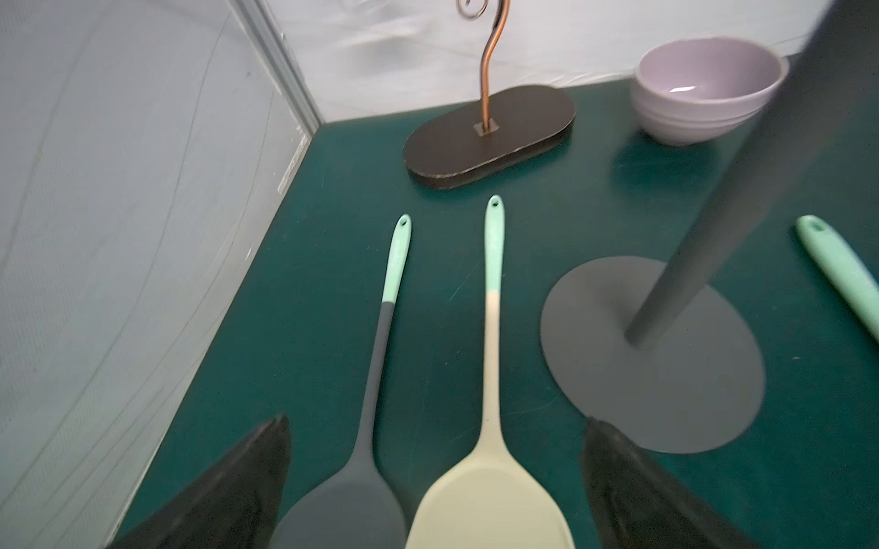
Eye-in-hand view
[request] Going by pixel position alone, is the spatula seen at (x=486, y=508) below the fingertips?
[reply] yes
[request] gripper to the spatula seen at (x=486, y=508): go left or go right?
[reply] right
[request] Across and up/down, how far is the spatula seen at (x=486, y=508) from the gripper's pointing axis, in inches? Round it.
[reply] 1 inch right; 5 inches down
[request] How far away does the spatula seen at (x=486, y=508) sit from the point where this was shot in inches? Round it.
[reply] 7 inches
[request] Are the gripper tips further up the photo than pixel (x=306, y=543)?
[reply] yes
